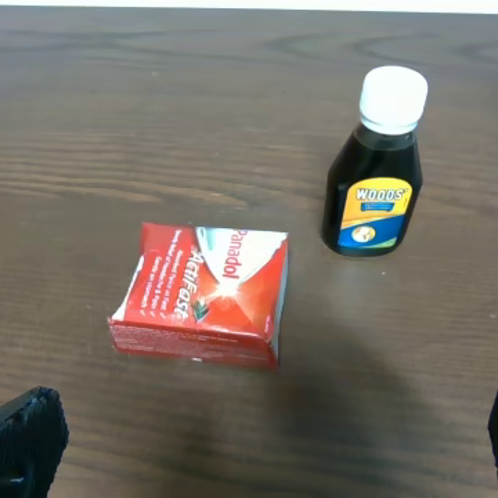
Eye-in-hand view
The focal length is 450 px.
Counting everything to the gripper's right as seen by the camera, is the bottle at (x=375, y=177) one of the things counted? yes
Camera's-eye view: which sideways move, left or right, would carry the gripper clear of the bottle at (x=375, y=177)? left
